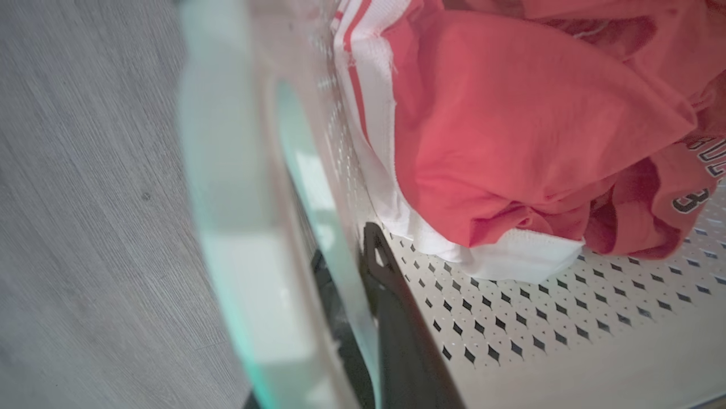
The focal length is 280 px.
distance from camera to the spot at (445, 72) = 13 cm
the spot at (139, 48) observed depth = 27 cm
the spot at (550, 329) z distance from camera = 18 cm
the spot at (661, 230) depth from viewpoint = 18 cm
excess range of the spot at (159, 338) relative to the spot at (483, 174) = 24 cm
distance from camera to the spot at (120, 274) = 35 cm
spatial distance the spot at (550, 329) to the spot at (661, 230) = 11 cm
